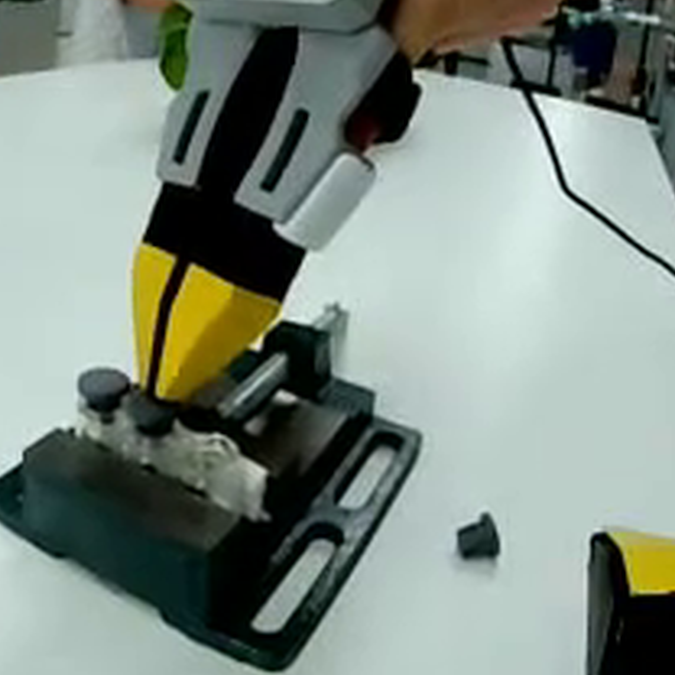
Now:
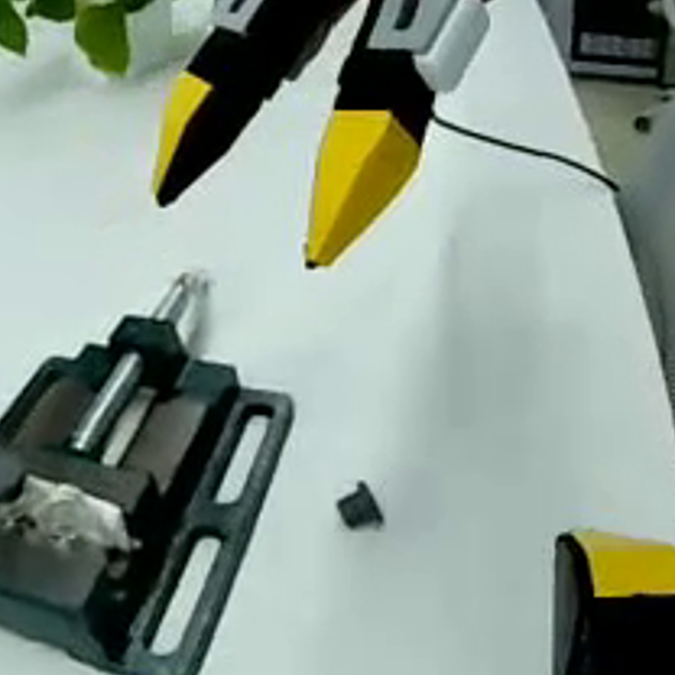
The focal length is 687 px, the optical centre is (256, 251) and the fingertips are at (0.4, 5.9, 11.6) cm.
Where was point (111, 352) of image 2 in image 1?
[262, 352]
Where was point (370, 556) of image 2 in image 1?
[481, 586]
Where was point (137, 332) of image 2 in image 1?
[293, 334]
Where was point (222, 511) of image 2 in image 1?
[344, 514]
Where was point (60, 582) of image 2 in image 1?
[189, 526]
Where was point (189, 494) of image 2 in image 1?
[317, 491]
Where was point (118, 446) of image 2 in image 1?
[256, 429]
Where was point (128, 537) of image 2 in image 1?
[260, 507]
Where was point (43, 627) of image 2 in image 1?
[152, 577]
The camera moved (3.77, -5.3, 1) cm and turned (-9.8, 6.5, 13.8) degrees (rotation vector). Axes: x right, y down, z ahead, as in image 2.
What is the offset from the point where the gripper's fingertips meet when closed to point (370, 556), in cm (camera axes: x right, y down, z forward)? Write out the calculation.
Same point in image 1: (481, 586)
Lens distortion: noticeable, but triangulation still works here
Corrected for the turn = (481, 586) rotated by (9.8, -6.5, -13.8) degrees = (441, 396)
Shift in y = 396 - 556 = -160 px
Pixels from centre = 396 - 251 = 145 px
Depth = (focal length * move down - pixels from centre * move ahead) / shift = (687 * (-5.3) - 145 * 1) / (-160) = (-3641.1 - 145) / (-160) = -3786.1 / (-160) = 23.7 cm
Right of the camera: about 4.3 cm
Down from the camera: about 11.4 cm
Offset = (right, down, depth) - fingertips = (4.3, 11.4, 23.7) - (0.4, 5.9, 11.6) = (3.9, 5.5, 12.1) cm
Between the fingers? no
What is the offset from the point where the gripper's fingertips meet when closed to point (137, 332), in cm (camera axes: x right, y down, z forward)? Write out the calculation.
Same point in image 1: (293, 334)
Lens distortion: small
Corrected for the turn = (293, 334) rotated by (9.8, -6.5, -13.8) degrees = (220, 215)
Shift in y = 215 - 332 = -117 px
Pixels from centre = 215 - 251 = -36 px
Depth = (focal length * move down - pixels from centre * move ahead) / shift = (687 * (-5.3) - (-36) * 1) / (-117) = (-3641.1 - (-36)) / (-117) = -3605.1 / (-117) = 30.8 cm
Right of the camera = (x - centre x) * depth / focal length = (137 - 256) * 30.8 / 687 = -5.3 cm
Down from the camera = (y - centre y) * depth / focal length = (332 - 251) * 30.8 / 687 = 3.6 cm
Offset = (right, down, depth) - fingertips = (-5.3, 3.6, 30.8) - (0.4, 5.9, 11.6) = (-5.7, -2.3, 19.2) cm
Between the fingers? no
